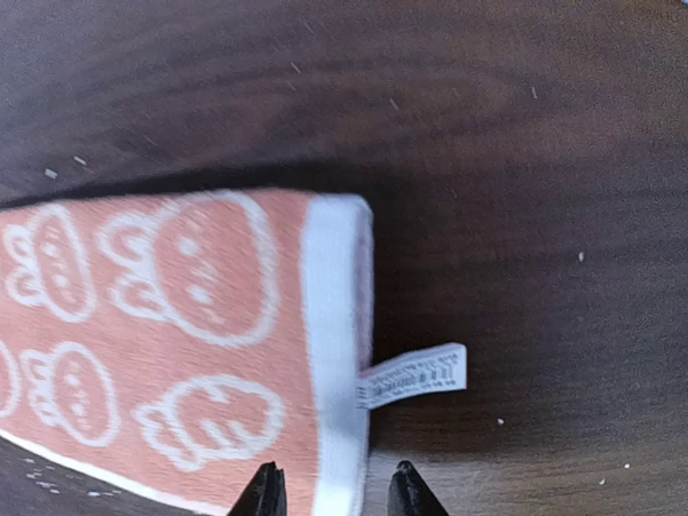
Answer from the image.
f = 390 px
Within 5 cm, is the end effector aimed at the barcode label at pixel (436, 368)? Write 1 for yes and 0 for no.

1

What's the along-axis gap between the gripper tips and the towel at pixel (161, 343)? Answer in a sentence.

Along the gripper's pointing direction, the towel at pixel (161, 343) lies ahead of the fingertips by 4 cm.

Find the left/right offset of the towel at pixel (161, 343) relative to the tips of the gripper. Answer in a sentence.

For the fingers to line up with the towel at pixel (161, 343), the hand should shift 6 cm to the left.

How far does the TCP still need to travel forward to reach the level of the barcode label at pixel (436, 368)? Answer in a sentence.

For the fingertips to be even with the barcode label at pixel (436, 368), the arm must advance 3 cm.

